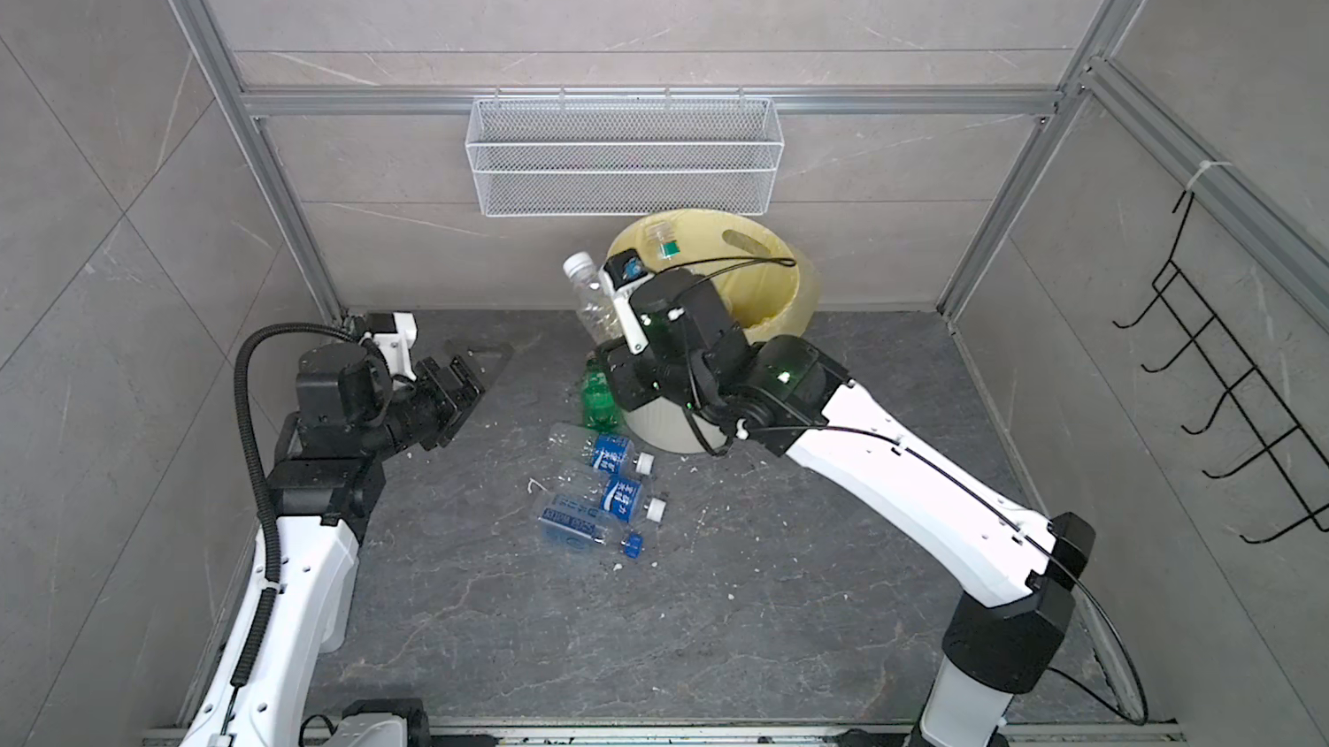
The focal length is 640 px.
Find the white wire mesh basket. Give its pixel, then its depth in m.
(508, 159), 0.908 m
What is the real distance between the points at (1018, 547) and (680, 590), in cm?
52.3
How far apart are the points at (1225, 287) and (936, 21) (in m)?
0.48
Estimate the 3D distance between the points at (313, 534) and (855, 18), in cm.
89.6
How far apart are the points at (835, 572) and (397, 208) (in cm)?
89.7
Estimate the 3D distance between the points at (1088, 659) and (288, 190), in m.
1.34
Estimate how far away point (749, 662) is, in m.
0.83
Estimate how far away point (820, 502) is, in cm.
97.9
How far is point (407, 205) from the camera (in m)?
1.09
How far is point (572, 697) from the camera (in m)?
0.81
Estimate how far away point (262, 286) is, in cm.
103.5
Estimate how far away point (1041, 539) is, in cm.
44.4
